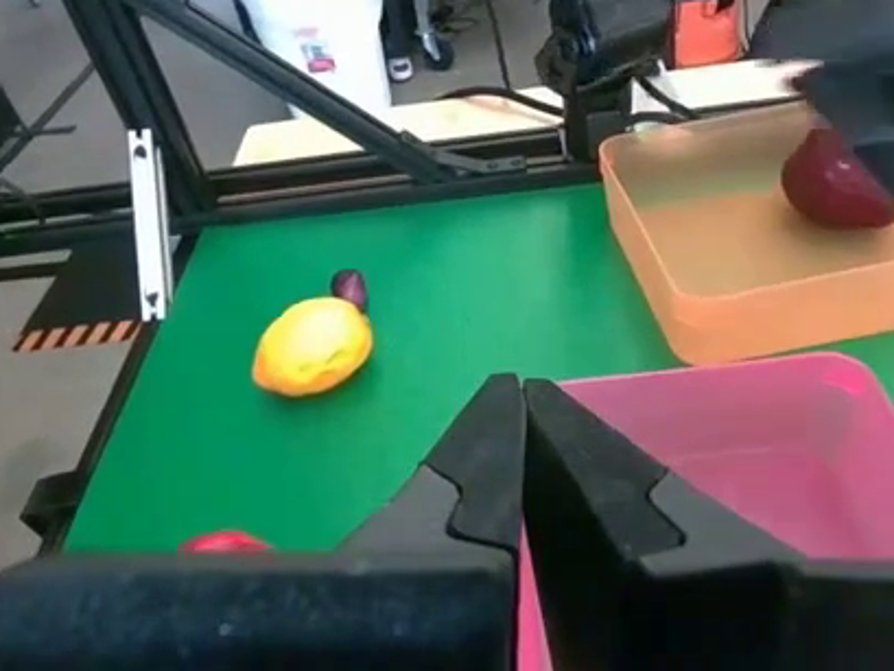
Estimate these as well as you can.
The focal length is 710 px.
Q: Measure the gap from the fingertips to the dark-red apple at pixel (844, 180).
A: 17.4 in
